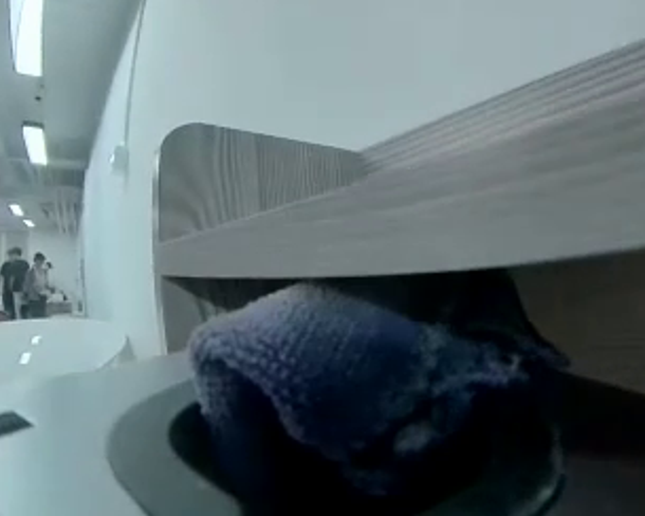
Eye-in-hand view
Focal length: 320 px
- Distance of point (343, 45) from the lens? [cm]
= 22.3
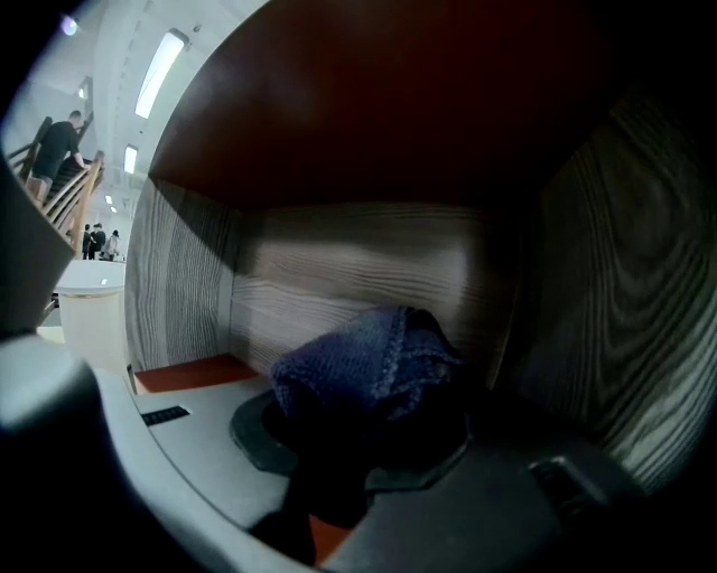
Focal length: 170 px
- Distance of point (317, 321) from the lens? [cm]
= 15.1
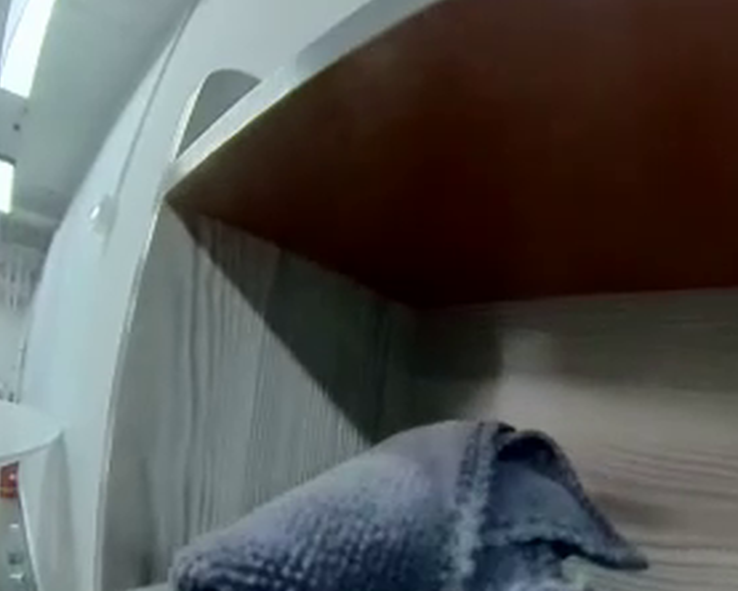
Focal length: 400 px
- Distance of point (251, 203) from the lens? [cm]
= 12.3
